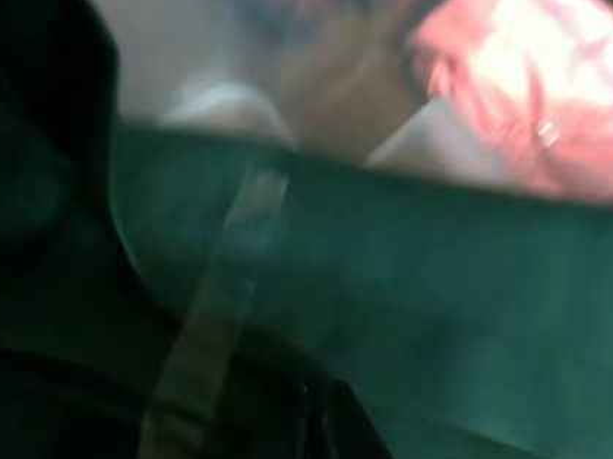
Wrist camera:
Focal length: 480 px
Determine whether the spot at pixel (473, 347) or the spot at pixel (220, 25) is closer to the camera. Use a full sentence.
Of the spot at pixel (473, 347) and the spot at pixel (220, 25), the lower depth value goes to the spot at pixel (473, 347).

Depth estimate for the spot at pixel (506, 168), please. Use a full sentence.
By my estimate, the spot at pixel (506, 168) is 24.9 cm from the camera.

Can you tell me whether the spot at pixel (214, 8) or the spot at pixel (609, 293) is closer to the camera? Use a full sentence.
The nearer to the camera, of the spot at pixel (214, 8) and the spot at pixel (609, 293), is the spot at pixel (609, 293).

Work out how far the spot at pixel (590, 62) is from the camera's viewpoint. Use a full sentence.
The estimated depth of the spot at pixel (590, 62) from the camera is 25.0 cm.

